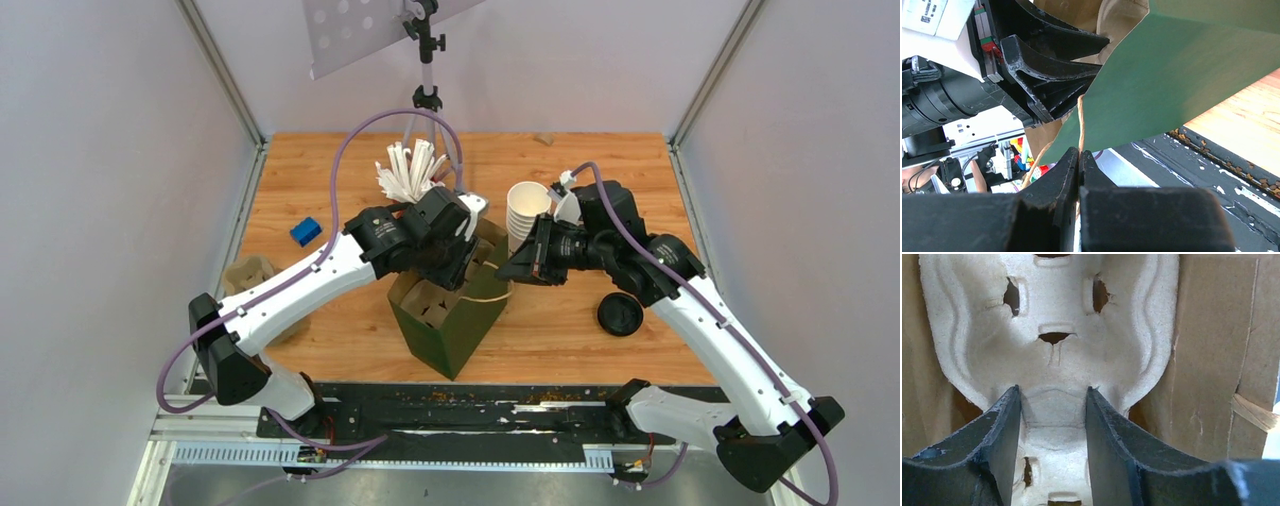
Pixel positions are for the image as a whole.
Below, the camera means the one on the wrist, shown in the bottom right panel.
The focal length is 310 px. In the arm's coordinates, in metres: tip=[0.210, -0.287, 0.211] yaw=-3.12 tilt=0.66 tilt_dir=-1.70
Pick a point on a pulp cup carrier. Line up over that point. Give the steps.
Pulp cup carrier: pixel (1048, 277)
Going straight down, the gripper lands at: (1054, 394)
Gap right in the image ~ -0.003 m
Gap up in the image ~ 0.055 m
Image right, in the arm's axes = (cos(yaw), sin(yaw)) = (cos(-3.12), sin(-3.12)) = (-1.000, -0.022)
Image up, in the arm's axes = (-sin(yaw), cos(yaw)) = (0.022, -1.000)
Move = gap right * image right + gap up * image up = -0.003 * (-1.000, -0.022) + 0.055 * (0.022, -1.000) = (0.004, -0.055) m
New position = tip + move = (0.210, -0.287) + (0.004, -0.055) = (0.214, -0.342) m
Distance to move = sqrt(0.004**2 + (-0.055)**2) = 0.055 m
Already lined up (within 0.02 m)? 0.055 >= 0.02, so no
